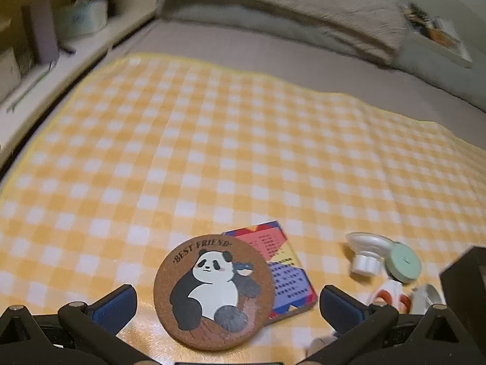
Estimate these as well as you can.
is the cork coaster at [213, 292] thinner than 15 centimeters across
yes
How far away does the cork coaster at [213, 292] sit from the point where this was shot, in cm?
21.1 centimeters
